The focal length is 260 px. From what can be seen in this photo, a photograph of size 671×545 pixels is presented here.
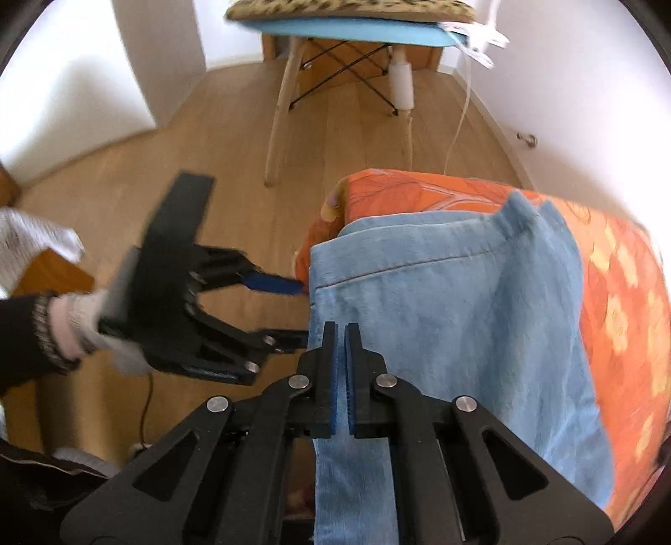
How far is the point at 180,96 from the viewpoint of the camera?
0.783 meters

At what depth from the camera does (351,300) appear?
136 millimetres

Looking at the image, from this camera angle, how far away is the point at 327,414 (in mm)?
69

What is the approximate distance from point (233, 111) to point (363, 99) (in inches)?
18.65

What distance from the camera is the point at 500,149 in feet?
2.427

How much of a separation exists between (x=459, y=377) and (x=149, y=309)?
163 mm

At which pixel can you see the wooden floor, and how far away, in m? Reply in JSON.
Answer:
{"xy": [209, 146], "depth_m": 0.680}

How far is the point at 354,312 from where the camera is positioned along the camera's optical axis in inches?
5.22

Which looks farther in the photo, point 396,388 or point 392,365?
point 392,365

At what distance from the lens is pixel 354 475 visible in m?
0.093

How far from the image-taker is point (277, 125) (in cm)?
47.9

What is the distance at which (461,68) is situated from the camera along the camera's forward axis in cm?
89.4

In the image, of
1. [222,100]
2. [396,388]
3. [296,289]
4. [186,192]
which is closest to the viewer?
[396,388]

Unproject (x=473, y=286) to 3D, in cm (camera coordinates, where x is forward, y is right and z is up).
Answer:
(13.3, 7.9, -1.1)

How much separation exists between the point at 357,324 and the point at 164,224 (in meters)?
0.100

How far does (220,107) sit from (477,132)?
38.09 inches

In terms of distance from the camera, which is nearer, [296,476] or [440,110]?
[296,476]

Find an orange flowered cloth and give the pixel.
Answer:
[607, 268]

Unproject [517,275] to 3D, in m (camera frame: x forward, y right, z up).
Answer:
(0.118, 0.101, -0.004)

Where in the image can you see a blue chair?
(347, 29)
